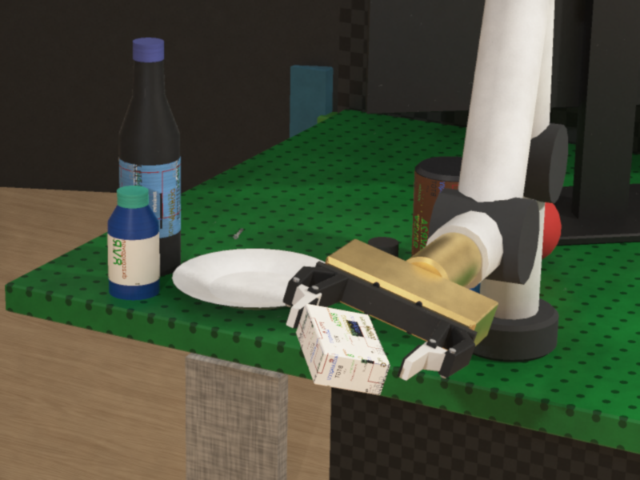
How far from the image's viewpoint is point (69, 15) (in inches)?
192.13

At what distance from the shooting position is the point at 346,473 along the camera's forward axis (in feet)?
8.54

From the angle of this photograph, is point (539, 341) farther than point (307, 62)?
No

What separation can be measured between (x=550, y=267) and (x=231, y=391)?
4.781ft

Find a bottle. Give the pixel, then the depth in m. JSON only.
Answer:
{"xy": [154, 148], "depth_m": 1.789}

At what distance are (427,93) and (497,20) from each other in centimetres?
42.8

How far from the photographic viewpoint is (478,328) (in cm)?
130.9

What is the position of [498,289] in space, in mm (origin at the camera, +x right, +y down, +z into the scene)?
(158, 44, 1644)

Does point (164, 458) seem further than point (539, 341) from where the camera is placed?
Yes

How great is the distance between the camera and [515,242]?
4.781 feet

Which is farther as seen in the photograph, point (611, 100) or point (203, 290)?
point (611, 100)

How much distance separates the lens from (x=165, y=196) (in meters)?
1.81

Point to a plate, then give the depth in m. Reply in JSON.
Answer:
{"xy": [241, 277], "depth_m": 1.825}

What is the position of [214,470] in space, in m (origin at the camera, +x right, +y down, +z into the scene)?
(-0.191, 0.415, 3.333)

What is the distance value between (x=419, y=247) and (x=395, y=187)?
0.29m

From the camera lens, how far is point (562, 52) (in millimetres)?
1955

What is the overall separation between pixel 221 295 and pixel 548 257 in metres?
0.36

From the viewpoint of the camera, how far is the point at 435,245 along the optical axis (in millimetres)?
1396

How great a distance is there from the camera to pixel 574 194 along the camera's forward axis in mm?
2002
